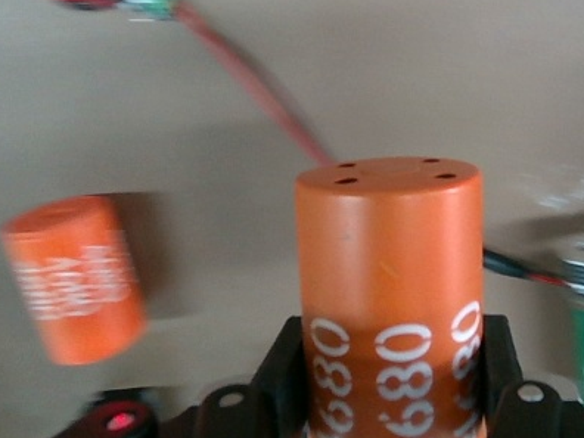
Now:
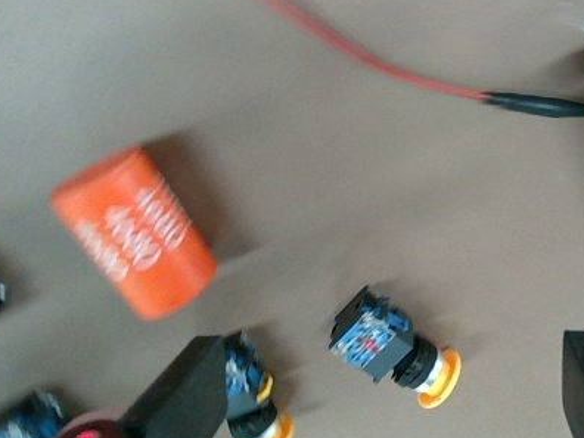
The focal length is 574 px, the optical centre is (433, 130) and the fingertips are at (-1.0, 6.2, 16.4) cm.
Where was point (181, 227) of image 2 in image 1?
[125, 287]
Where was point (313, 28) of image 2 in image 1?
[298, 137]
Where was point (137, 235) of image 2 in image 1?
[76, 287]
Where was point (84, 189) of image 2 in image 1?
[37, 234]
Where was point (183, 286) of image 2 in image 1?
[106, 343]
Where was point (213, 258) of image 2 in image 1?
[144, 318]
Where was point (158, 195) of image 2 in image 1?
[111, 254]
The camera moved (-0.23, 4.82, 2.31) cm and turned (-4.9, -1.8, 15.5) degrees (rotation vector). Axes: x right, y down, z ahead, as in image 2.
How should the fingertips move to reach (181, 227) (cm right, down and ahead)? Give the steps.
Match in image 1: (125, 287)
Lens distortion: small
Without the rotation = (125, 287) rotated by (4.9, 1.8, -15.5) degrees = (199, 305)
Parallax in y = 305 - 227 = 78 px
Pixels from centre = 305 - 130 = 175 px
Depth = (focal length * move down - pixels from centre * move ahead) / parallax = (574 * 4.82 - 175 * 2.31) / 78 = (2766.68 - 404.25) / 78 = 2362.43 / 78 = 30.3 cm
Right of the camera = (x - centre x) * depth / focal length = (181 - 433) * 30.3 / 574 = -13.3 cm
Down from the camera = (y - centre y) * depth / focal length = (227 - 130) * 30.3 / 574 = 5.1 cm
Offset = (right, down, depth) - fingertips = (-13.3, 5.1, 30.3) - (-1.0, 6.2, 16.4) = (-12.3, -1.1, 13.9) cm
Between the fingers? no
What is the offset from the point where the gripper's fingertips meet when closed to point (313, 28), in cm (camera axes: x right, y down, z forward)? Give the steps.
Match in image 1: (298, 137)
Lens distortion: small
Without the rotation = (298, 137) rotated by (4.9, 1.8, -15.5) degrees = (317, 122)
Parallax in y = 122 - 28 = 94 px
Pixels from centre = 122 - 130 = -8 px
Depth = (focal length * move down - pixels from centre * move ahead) / parallax = (574 * 4.82 - (-8) * 2.31) / 94 = (2766.68 - (-18.48)) / 94 = 2785.16 / 94 = 29.6 cm
Right of the camera = (x - centre x) * depth / focal length = (313 - 433) * 29.6 / 574 = -6.2 cm
Down from the camera = (y - centre y) * depth / focal length = (28 - 130) * 29.6 / 574 = -5.3 cm
Offset = (right, down, depth) - fingertips = (-6.2, -5.3, 29.6) - (-1.0, 6.2, 16.4) = (-5.2, -11.5, 13.2) cm
Between the fingers? no
